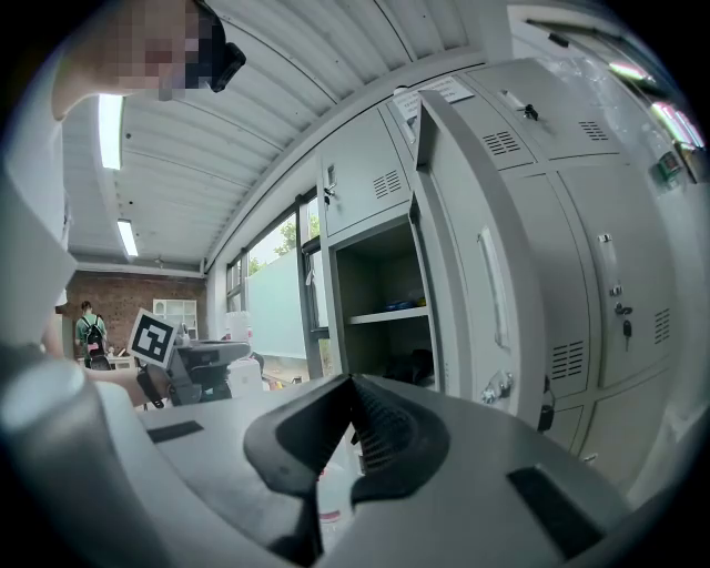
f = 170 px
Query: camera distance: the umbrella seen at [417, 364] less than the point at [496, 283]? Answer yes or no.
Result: no
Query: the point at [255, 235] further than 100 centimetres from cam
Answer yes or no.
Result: yes
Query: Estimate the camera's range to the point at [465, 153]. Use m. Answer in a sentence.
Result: The camera is separated from the point at [465, 153] by 0.088 metres.
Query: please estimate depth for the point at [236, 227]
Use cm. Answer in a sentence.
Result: Looking through the camera, the point at [236, 227] is about 218.9 centimetres away.
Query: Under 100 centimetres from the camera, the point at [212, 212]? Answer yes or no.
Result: no
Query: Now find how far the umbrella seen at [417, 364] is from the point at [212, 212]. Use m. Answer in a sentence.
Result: In the real scene, the point at [212, 212] and the umbrella seen at [417, 364] are separated by 3.065 metres, point to point.
